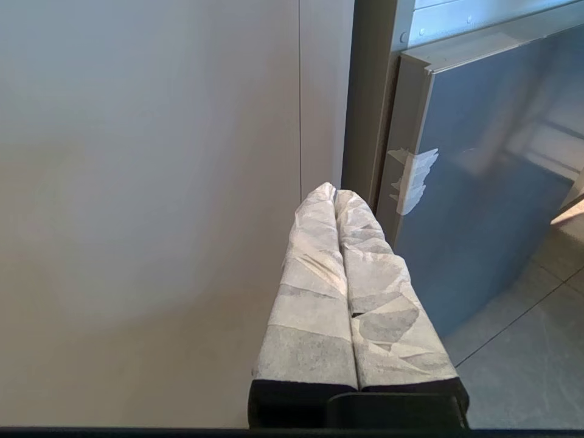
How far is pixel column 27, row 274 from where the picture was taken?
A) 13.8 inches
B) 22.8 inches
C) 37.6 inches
A
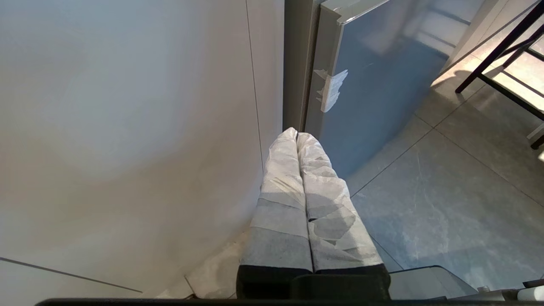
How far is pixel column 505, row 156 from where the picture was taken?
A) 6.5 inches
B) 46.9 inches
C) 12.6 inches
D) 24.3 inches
B
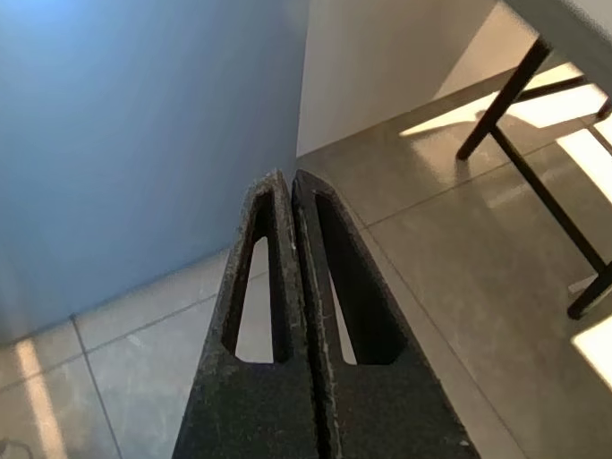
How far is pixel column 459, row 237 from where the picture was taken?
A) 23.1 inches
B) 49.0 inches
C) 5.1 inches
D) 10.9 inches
B
